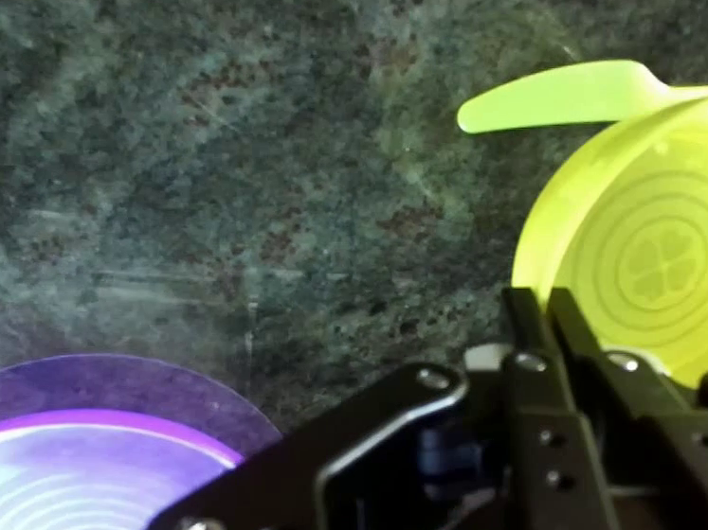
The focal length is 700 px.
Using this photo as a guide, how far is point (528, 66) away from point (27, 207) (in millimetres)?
184

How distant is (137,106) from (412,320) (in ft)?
0.440

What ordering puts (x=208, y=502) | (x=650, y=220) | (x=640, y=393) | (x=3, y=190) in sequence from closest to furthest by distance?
(x=208, y=502) < (x=640, y=393) < (x=650, y=220) < (x=3, y=190)

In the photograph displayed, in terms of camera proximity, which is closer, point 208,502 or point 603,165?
point 208,502

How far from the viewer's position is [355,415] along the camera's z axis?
110 millimetres

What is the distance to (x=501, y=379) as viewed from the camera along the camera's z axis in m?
0.122

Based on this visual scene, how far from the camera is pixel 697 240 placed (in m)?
0.208

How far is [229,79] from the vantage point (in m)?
0.239

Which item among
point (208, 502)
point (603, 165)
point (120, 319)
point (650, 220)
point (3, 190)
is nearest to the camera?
point (208, 502)

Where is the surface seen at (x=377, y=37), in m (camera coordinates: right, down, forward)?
(0.008, -0.079, 0.239)

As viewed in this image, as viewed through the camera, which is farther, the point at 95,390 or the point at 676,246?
the point at 95,390

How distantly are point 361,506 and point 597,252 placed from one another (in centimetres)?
13.1

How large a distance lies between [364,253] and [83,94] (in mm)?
113

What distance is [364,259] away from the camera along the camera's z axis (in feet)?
0.905

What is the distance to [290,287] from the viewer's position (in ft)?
0.908

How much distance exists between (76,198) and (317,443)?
0.180 m

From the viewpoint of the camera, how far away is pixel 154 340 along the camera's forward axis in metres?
0.279

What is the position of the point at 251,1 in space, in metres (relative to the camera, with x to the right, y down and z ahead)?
(-0.033, -0.086, 0.229)

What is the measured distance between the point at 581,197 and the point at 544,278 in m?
0.022

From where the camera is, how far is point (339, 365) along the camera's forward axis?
0.296 meters

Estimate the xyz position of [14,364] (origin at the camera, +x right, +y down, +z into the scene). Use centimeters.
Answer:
(-12.8, 3.8, 27.5)

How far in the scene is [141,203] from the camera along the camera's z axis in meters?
0.254

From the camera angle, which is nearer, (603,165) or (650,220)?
(603,165)
